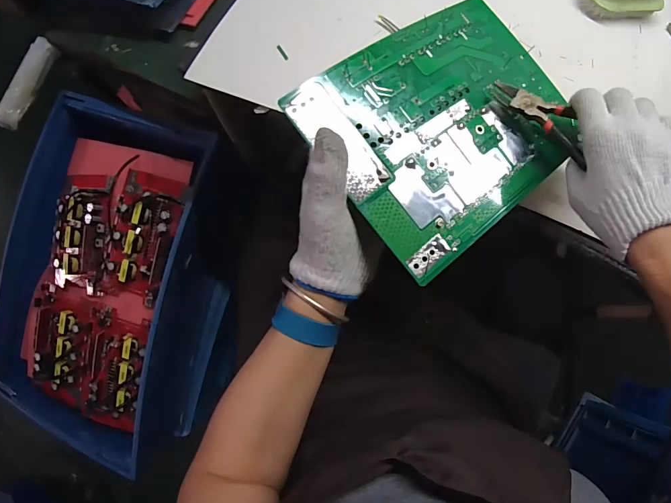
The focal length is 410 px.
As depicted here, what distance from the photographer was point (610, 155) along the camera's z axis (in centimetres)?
21.7

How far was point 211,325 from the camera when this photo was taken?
2.608 feet

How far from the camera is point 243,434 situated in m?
0.290

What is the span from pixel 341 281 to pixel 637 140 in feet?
0.757

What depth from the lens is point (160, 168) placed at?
24.49 inches

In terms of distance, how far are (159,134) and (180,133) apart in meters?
0.040

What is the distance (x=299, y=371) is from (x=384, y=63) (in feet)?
0.804

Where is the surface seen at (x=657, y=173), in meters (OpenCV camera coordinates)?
(0.202, -0.053, 0.202)

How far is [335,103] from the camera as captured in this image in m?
0.289

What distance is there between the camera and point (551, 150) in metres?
0.293

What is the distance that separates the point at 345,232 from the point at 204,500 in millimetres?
232

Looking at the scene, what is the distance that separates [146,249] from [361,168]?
468 millimetres

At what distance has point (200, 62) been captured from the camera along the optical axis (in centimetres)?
36.2

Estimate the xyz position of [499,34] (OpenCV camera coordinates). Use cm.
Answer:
(13.1, -19.3, 30.5)

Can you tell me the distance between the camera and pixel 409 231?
11.16 inches

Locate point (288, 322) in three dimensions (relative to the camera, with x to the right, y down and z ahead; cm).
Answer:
(-3.7, 5.4, 31.6)

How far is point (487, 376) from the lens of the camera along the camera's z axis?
17.74 inches

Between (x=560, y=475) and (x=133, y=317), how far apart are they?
620 millimetres
